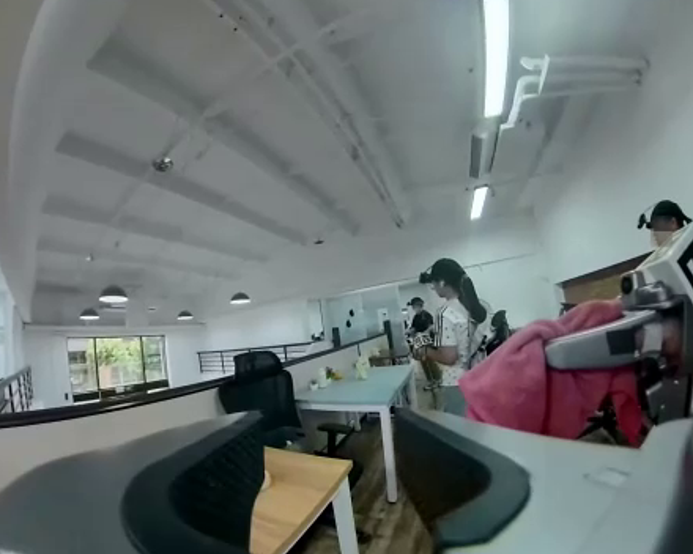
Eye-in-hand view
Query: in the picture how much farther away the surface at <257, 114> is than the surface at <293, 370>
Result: roughly 0.62 m
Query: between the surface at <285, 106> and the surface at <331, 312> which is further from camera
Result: the surface at <331, 312>
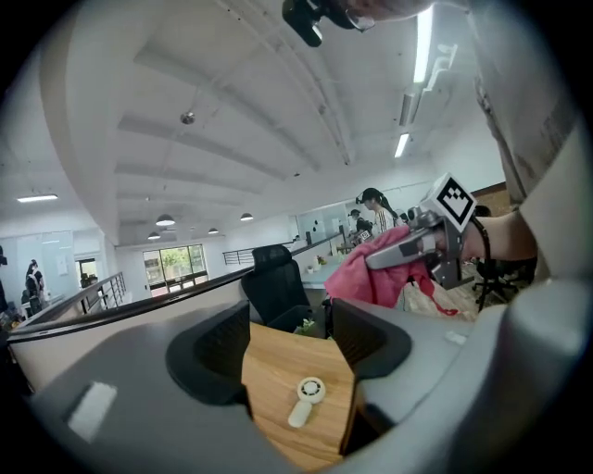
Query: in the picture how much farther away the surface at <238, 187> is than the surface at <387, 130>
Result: roughly 2.33 m
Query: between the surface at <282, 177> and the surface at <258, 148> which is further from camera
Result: the surface at <282, 177>
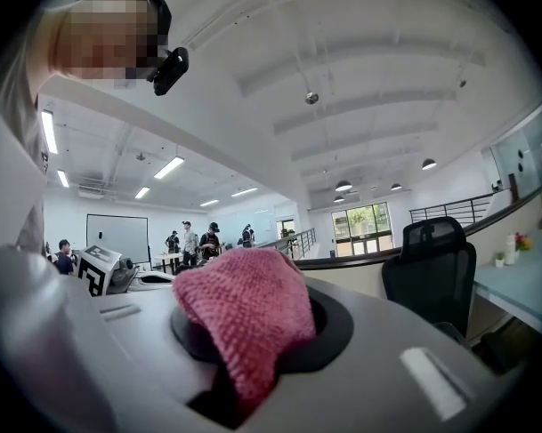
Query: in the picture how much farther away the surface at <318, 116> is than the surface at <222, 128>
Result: roughly 1.16 m
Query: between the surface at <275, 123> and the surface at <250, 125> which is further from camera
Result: the surface at <275, 123>
